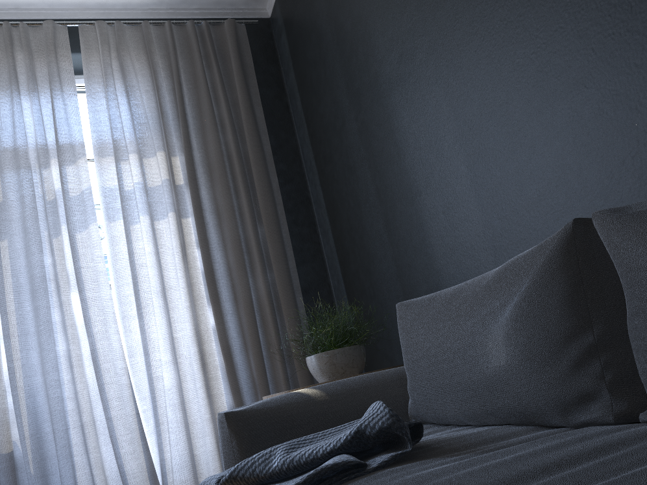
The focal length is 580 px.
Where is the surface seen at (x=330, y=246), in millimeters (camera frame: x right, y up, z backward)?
(41, -20, -3264)

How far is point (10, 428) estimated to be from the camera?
249cm

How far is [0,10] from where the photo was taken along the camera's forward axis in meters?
3.24

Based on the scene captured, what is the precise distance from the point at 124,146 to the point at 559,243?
8.10ft

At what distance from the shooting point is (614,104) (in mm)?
1328

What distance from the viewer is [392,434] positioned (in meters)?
1.15

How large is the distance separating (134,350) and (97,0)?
204 centimetres

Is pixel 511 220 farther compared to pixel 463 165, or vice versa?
pixel 463 165

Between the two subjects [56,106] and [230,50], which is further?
[230,50]

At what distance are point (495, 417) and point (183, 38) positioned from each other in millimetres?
2853

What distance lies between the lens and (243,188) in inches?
122

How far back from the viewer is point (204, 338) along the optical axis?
111 inches

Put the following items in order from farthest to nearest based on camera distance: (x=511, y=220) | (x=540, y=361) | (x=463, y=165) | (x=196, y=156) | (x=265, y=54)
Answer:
(x=265, y=54) → (x=196, y=156) → (x=463, y=165) → (x=511, y=220) → (x=540, y=361)

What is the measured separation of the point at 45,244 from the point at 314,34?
1725 millimetres

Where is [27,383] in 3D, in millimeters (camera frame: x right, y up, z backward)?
(-1316, -628, -2554)

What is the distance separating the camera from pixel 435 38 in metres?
1.99

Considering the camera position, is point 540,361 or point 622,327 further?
point 540,361

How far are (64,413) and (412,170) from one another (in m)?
1.85

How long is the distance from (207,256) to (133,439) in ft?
3.07

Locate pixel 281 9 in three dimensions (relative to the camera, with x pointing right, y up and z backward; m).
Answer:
(-0.25, 1.41, -3.51)

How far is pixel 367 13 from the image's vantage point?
8.02ft

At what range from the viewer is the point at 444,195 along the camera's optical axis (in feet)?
6.78

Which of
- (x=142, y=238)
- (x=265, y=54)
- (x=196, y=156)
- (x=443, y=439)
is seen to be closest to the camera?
(x=443, y=439)
